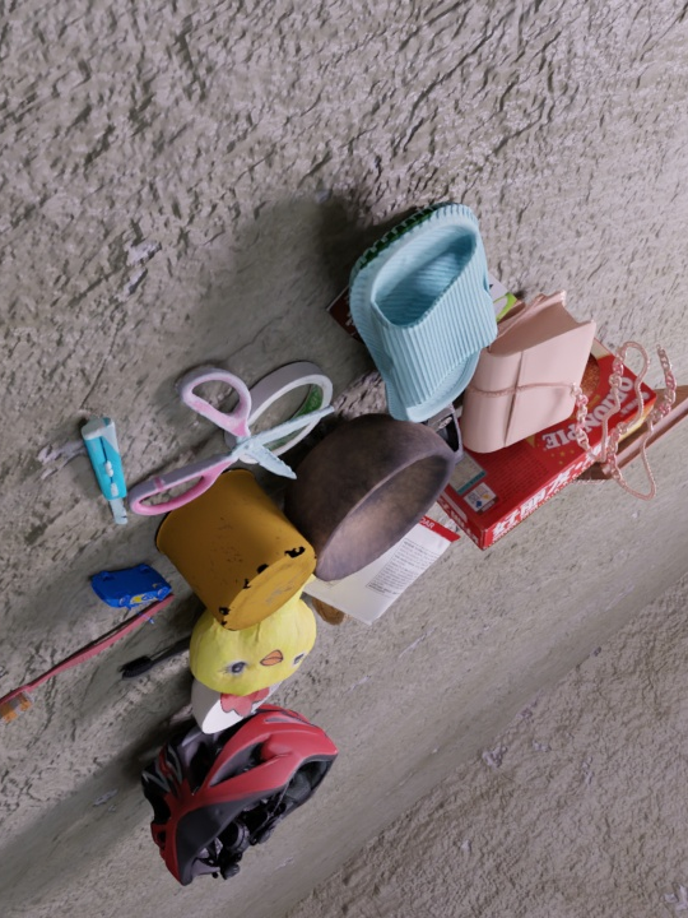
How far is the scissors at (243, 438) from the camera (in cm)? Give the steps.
Edge pixels: (130, 510), (331, 383)
Physical span parallel to the image plane ≈ 17.5 cm
Span in pixels = √((331 - 130)² + (510 - 383)²) = 238 px
Focal length ≈ 1170 px
Distance = focal length · physical span / span in pixels = 1170 · 17.5 / 238 = 86.0 cm
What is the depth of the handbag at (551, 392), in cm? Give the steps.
Edge pixels: (462, 446), (632, 490)
Physical span parallel to the image plane ≈ 16.0 cm
Span in pixels = √((632 - 462)² + (490 - 446)²) = 176 px
Distance = focal length · physical span / span in pixels = 1170 · 16.0 / 176 = 106.4 cm
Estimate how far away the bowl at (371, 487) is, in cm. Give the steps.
Edge pixels: (313, 576), (452, 448)
Physical span parallel to the image plane ≈ 16.4 cm
Span in pixels = √((452 - 313)² + (576 - 448)²) = 189 px
Distance = focal length · physical span / span in pixels = 1170 · 16.4 / 189 = 101.5 cm
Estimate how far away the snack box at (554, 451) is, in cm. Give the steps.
Edge pixels: (446, 515), (637, 373)
Physical span parallel to the image plane ≈ 24.5 cm
Span in pixels = √((637 - 446)² + (515 - 373)²) = 238 px
Distance = focal length · physical span / span in pixels = 1170 · 24.5 / 238 = 120.4 cm
